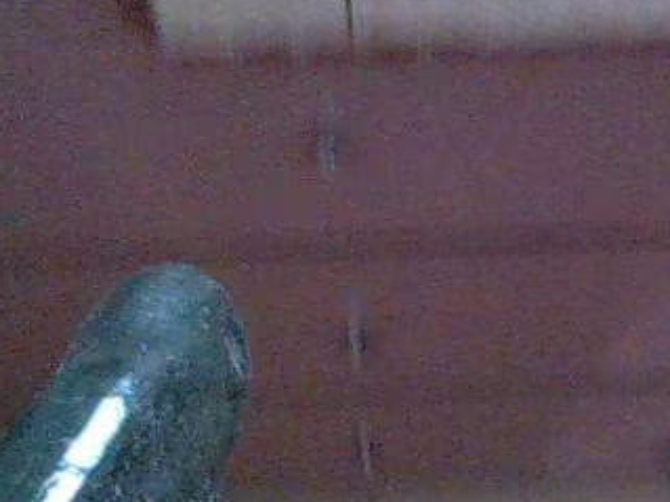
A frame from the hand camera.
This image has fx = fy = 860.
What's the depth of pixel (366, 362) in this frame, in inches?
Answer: ~21.8 in
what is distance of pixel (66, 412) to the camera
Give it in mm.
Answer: ~71 mm
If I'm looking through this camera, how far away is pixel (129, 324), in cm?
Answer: ~8.4 cm
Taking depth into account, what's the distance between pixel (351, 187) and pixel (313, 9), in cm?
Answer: ~15.4 cm
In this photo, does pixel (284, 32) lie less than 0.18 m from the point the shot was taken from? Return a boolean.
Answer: False
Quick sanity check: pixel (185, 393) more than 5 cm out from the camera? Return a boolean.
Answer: True
